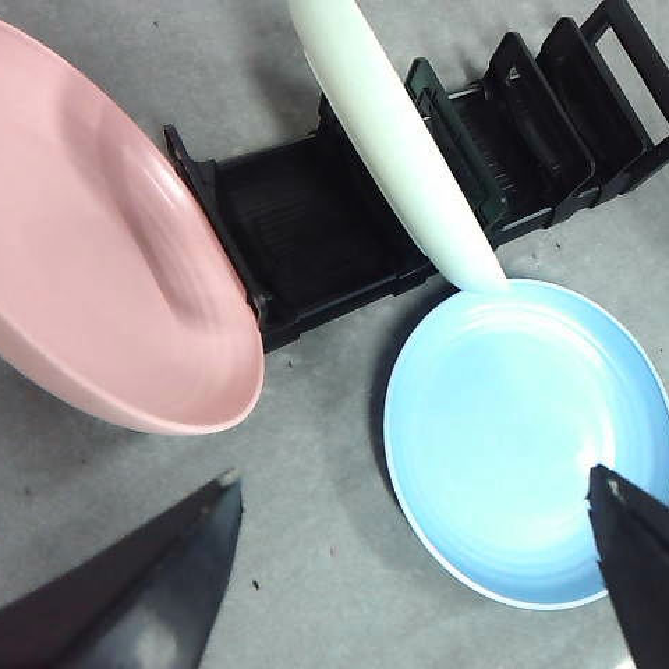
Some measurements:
### Going by the photo, to move the blue plate at pixel 521,389 to where the pink plate at pixel 101,282 is, would you go right or left?
(A) left
(B) right
A

### Toward the blue plate at pixel 521,389 in the image: is the pink plate at pixel 101,282 moved up or down?
(A) down
(B) up
A

